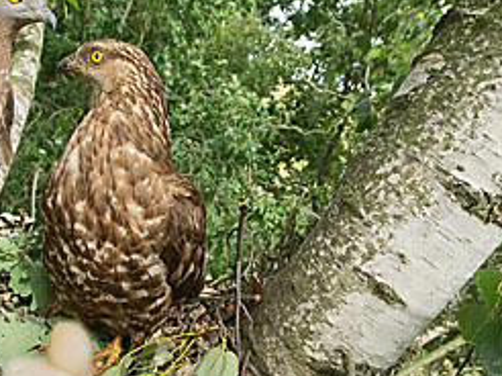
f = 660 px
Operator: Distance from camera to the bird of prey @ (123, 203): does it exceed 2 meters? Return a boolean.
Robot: false
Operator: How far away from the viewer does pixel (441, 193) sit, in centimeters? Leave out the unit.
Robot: 60.7
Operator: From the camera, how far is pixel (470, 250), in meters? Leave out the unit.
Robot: 0.615
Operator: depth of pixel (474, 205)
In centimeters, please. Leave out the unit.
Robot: 60.2
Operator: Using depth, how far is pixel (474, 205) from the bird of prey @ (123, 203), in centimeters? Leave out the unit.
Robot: 43.4
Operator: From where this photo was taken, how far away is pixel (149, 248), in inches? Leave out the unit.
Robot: 34.6
